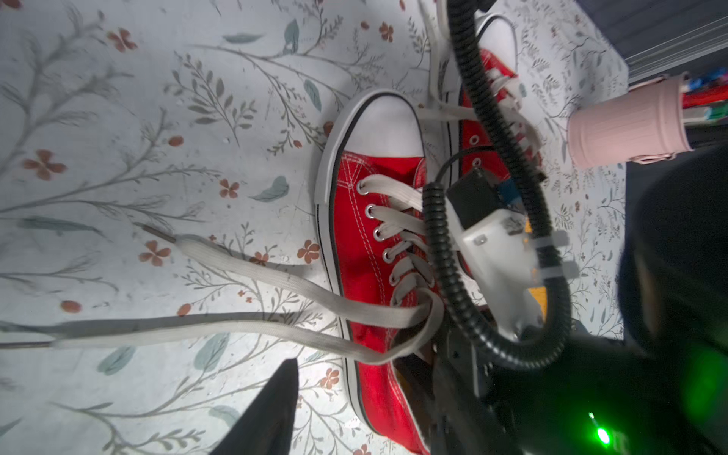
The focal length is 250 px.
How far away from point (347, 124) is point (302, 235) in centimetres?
8.2

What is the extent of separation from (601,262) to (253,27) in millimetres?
603

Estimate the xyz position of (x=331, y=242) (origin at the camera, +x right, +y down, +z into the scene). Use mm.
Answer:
(-22, 10, 178)

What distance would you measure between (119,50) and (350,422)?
28.1cm

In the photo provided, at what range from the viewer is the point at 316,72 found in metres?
0.20

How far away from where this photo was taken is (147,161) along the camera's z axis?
0.488 feet

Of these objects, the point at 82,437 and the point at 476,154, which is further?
the point at 476,154

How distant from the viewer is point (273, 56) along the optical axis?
0.18m

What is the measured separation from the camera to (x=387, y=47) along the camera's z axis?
235 mm

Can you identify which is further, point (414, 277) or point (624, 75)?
point (624, 75)

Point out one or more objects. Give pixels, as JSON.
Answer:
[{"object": "loose laces", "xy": [236, 327]}]

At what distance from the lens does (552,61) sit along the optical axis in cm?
38.4

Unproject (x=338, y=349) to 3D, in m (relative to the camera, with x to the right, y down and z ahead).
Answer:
(-0.017, 0.079, 0.176)

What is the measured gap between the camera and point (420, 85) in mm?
254

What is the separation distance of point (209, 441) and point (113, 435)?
49 mm

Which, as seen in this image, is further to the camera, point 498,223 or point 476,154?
point 476,154

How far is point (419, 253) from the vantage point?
177mm

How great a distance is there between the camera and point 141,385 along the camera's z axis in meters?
0.14
